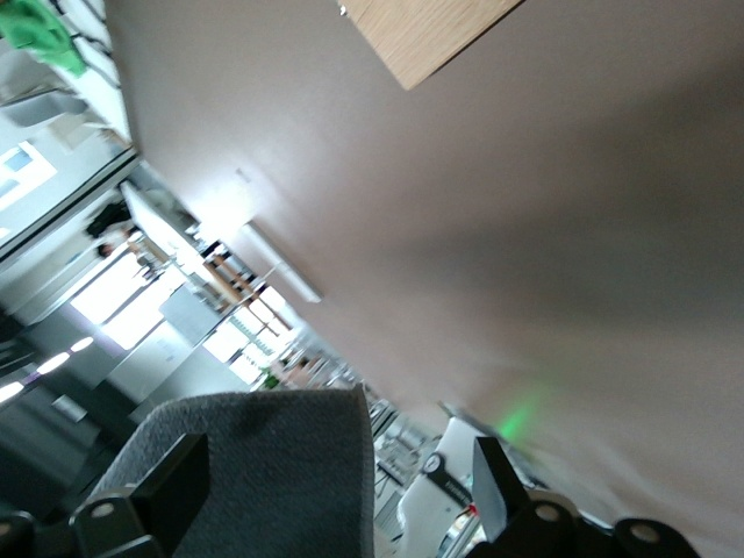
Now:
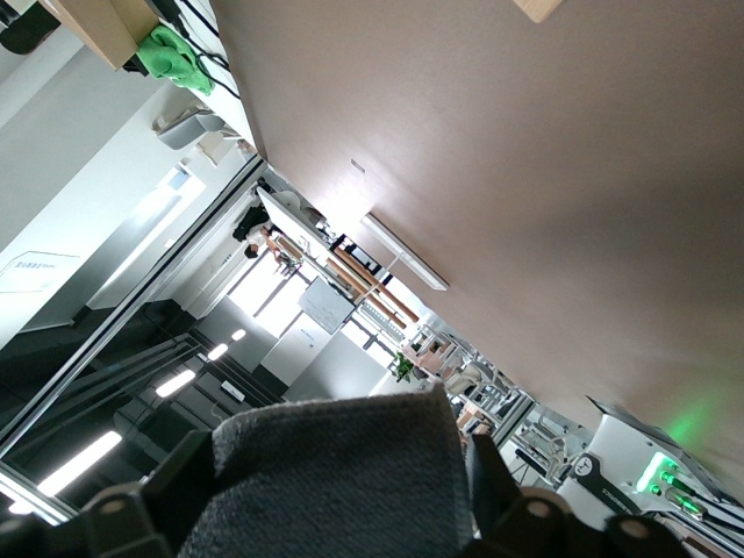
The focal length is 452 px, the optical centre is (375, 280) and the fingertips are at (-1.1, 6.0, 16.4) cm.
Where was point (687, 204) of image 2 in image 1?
[510, 241]
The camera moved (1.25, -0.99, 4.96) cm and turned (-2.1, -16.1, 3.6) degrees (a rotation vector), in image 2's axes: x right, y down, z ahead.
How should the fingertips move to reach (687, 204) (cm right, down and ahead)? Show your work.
Match in image 1: (510, 241)
Lens distortion: small, but the shift is too small to rely on once the turn is undone
Estimated depth: about 28.1 cm
Right of the camera: about 19.7 cm
Down from the camera: about -4.9 cm
From the fingertips = (right, down, depth) - fingertips = (19.7, -4.9, 28.1) - (-1.1, 6.0, 16.4) = (20.8, -10.9, 11.7) cm
Would the fingertips close on that exact spot? no
